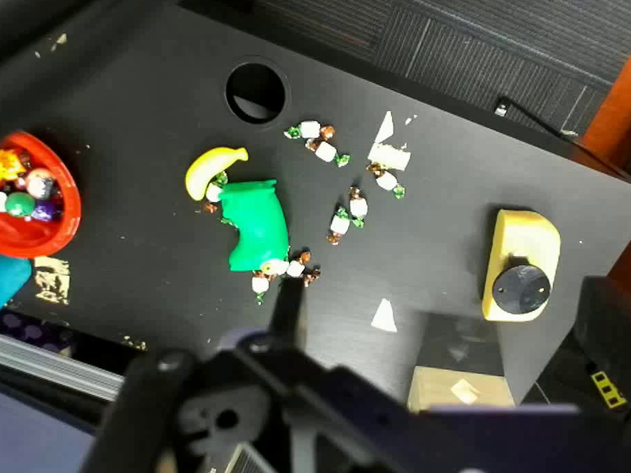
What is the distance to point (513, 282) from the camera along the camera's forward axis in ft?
1.985

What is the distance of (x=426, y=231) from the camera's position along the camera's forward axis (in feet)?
2.226

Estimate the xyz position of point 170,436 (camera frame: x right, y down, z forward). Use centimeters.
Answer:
(-2.5, 3.5, 8.9)

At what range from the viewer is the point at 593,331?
0.144 meters

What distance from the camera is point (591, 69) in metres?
1.283

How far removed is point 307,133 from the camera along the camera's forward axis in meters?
0.628

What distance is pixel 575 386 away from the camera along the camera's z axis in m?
1.605

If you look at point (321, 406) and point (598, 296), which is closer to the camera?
point (321, 406)

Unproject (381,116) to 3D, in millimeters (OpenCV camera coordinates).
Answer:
(82, -148, 618)

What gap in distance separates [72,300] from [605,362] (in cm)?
77.9

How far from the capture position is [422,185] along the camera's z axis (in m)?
0.650

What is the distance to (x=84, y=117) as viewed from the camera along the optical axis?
25.60 inches

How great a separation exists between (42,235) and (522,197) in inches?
24.79

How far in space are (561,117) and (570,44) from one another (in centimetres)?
18.7

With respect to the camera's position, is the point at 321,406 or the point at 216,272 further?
the point at 216,272

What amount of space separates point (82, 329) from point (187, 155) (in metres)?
0.342

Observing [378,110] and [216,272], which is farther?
[216,272]

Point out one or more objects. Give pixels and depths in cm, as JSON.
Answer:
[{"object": "banana", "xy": [212, 169], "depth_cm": 64.7}, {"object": "toy", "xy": [256, 228], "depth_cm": 64.1}]
